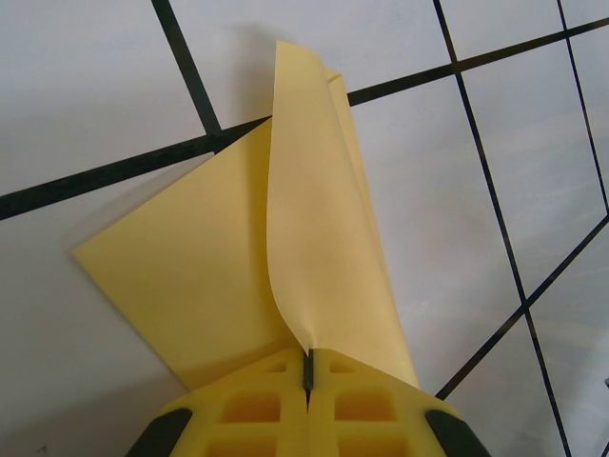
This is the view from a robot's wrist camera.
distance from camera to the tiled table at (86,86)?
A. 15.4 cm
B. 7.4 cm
B. 7.4 cm
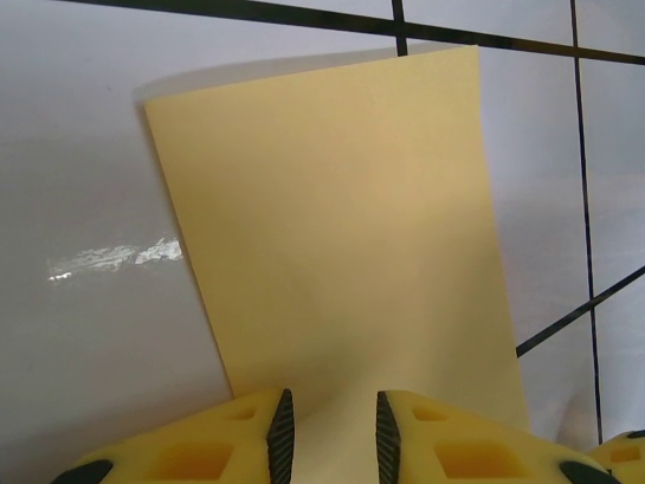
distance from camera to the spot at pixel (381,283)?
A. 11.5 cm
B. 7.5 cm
A. 11.5 cm
